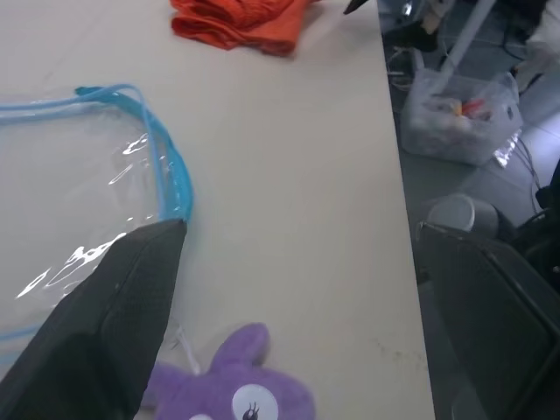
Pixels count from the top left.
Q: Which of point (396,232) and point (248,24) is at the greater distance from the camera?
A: Point (248,24)
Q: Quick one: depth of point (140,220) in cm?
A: 27.0cm
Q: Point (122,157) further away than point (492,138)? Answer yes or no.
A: No
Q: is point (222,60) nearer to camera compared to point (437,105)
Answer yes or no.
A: Yes
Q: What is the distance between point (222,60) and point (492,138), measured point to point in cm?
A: 93.3cm
